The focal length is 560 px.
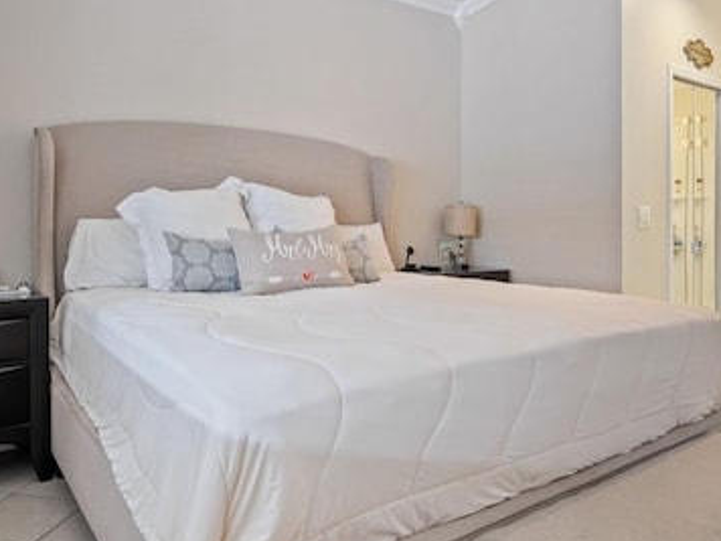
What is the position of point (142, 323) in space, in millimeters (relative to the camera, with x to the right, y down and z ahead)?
(-655, 154, 1660)

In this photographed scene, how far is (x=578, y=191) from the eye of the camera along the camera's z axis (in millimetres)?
3618

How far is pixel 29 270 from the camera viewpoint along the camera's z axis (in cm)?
268

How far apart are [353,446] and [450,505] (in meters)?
0.29

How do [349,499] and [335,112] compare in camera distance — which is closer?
[349,499]

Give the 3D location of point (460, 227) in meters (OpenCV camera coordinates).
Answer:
(0.70, -0.32, 4.06)

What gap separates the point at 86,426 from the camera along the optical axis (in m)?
1.77

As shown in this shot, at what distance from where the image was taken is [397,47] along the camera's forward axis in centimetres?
400

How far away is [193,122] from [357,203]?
3.87 feet

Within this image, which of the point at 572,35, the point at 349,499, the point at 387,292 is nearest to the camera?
the point at 349,499

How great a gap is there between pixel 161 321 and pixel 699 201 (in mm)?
3868

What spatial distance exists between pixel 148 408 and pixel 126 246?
1539mm

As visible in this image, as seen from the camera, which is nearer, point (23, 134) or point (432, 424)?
point (432, 424)

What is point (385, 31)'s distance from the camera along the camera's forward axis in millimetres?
3917

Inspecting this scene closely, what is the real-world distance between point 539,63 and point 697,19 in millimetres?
1118

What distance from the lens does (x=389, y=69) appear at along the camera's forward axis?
3968 mm

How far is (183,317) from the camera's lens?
174 centimetres

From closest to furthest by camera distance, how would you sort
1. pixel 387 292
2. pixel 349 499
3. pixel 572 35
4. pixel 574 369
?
1. pixel 349 499
2. pixel 574 369
3. pixel 387 292
4. pixel 572 35

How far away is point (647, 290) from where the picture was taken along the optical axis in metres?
3.54

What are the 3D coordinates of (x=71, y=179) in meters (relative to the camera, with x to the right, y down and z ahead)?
(-1.43, -0.45, 2.66)

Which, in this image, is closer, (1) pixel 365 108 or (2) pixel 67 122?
(2) pixel 67 122

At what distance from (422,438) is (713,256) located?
3.75 metres

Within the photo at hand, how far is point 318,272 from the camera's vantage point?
8.38ft
